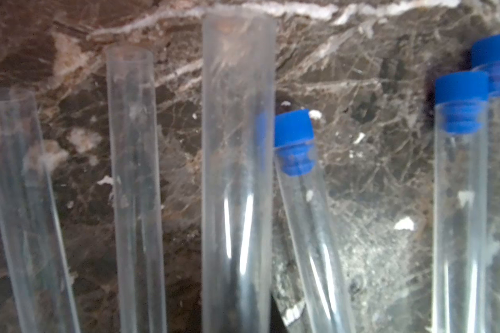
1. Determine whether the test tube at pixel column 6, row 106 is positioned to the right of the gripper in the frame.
No.
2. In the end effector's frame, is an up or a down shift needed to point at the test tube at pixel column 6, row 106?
Up.
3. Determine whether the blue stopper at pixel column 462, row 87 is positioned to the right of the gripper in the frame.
Yes.
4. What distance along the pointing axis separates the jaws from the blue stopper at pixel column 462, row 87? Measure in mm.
Roughly 34 millimetres.
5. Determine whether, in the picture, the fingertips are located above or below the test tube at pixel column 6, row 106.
Below.
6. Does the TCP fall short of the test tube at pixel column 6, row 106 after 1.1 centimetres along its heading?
Yes.
